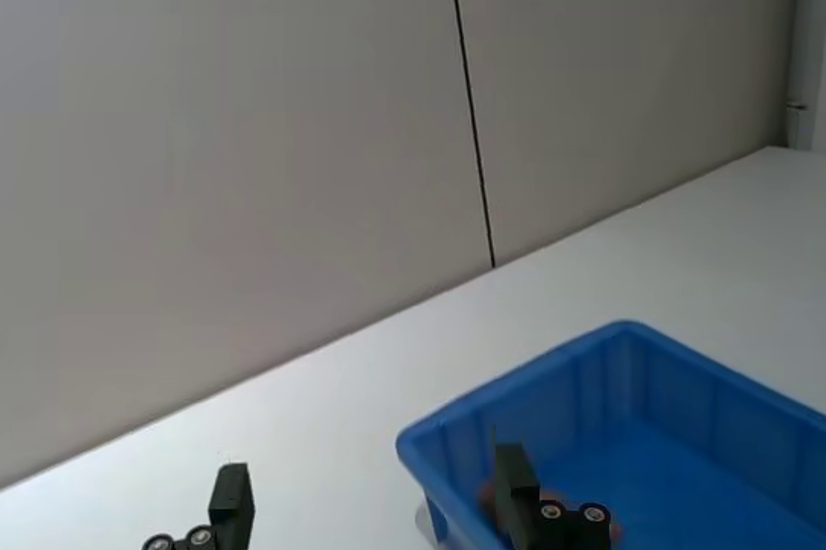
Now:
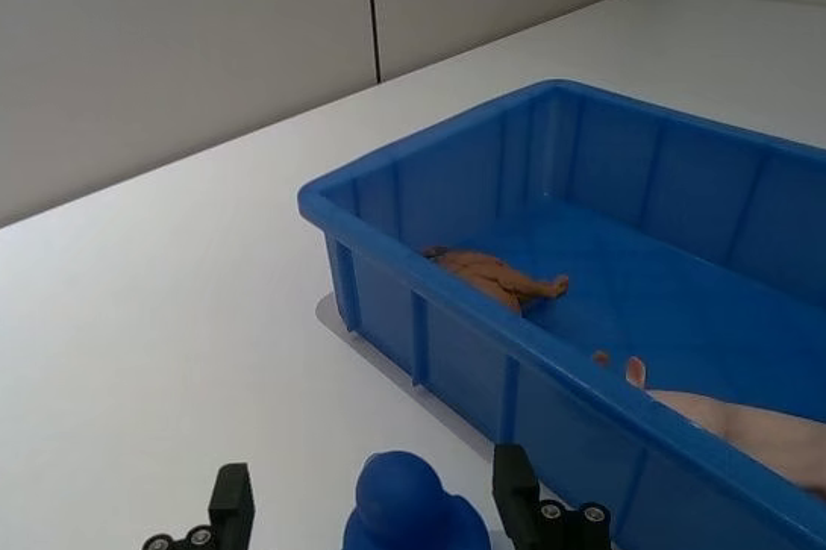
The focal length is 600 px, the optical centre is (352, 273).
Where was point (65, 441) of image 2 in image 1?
out of view
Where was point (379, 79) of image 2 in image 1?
[493, 263]
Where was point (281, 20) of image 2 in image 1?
[405, 231]
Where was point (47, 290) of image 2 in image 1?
[215, 473]
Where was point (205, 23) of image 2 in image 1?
[342, 242]
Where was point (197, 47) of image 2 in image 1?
[336, 261]
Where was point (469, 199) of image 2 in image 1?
[547, 426]
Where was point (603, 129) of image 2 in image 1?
[669, 371]
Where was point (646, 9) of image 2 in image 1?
[767, 179]
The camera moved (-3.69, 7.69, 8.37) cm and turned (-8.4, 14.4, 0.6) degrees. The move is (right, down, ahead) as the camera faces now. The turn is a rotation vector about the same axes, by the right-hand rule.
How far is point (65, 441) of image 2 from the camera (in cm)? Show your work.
Same point in image 1: out of view, so can't triangulate
Depth by eye: about 25.1 cm
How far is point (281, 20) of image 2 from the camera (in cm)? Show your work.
Same point in image 1: (405, 231)
Lens distortion: small
Corrected for the turn = (405, 231) rotated by (8.4, -14.4, -0.6) degrees = (251, 140)
Shift in y = 140 - 20 = 120 px
Pixels from centre = 140 - 273 = -133 px
Depth = (focal length * move down - pixels from centre * move ahead) / shift = (600 * 7.69 - (-133) * 8.37) / 120 = (4614 - (-1113.21)) / 120 = 5727.21 / 120 = 47.7 cm
